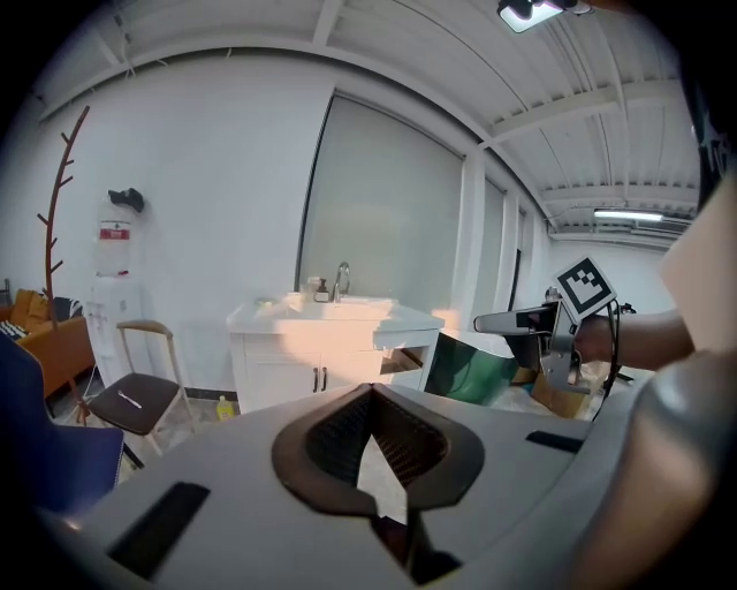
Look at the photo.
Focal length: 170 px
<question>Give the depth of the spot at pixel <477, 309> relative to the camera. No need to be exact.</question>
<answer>202 cm</answer>
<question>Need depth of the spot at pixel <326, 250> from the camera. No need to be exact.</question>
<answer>122 cm</answer>
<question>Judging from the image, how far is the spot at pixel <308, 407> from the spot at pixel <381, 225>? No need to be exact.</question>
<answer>144 cm</answer>
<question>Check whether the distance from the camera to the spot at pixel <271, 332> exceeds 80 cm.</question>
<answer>nope</answer>
